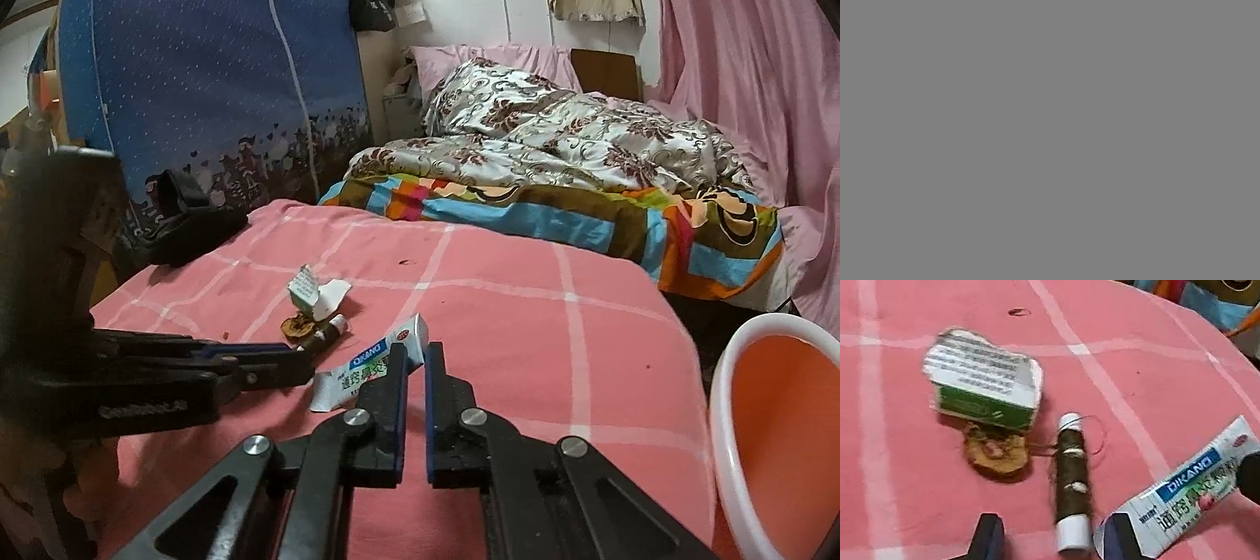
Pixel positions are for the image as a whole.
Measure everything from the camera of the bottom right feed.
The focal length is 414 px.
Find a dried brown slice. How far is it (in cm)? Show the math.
Position in the image: (998, 456)
Endpoints: (964, 446), (1031, 459)
Apparent size = √((1031 − 964)² + (459 − 446)²) = 68 px
Physical size ≈ 2.4 cm
Depth = focal length × physical size / apparent size = 414 × 2.4 / 68 = 14.6 cm
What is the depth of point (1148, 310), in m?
0.28
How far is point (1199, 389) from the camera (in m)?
0.23
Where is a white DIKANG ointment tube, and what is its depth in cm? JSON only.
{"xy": [1172, 499], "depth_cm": 14.2}
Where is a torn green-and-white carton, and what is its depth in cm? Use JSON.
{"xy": [988, 385], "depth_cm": 14.5}
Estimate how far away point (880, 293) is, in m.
0.20
